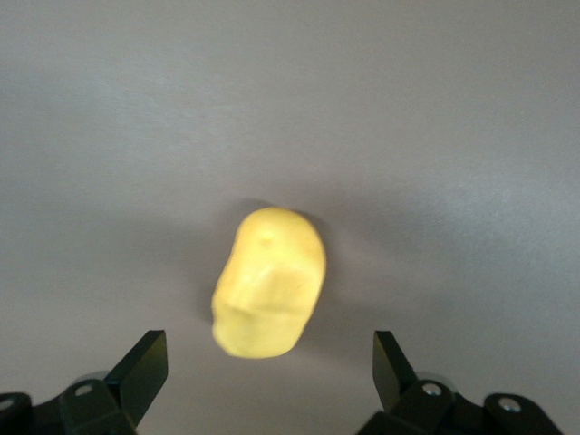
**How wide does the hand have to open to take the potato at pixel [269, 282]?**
around 5.2 cm

